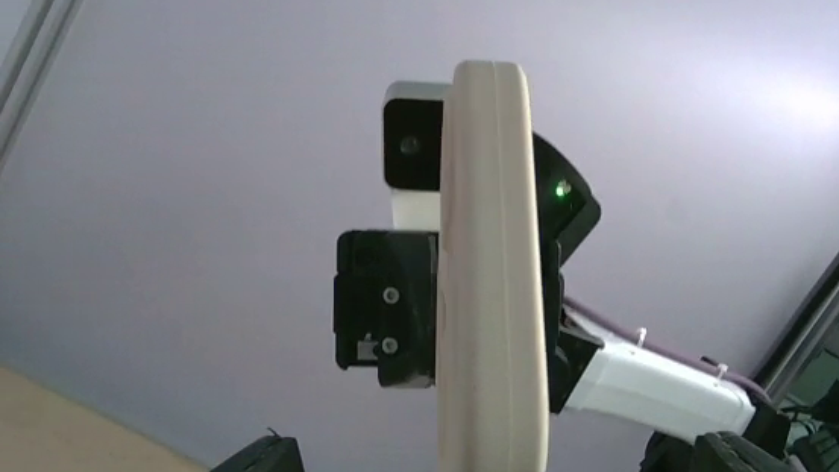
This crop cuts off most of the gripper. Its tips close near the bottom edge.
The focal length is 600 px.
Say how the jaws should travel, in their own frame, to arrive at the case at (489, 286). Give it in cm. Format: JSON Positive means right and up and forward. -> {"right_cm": -0.1, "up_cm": 3.1, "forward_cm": 0.4}
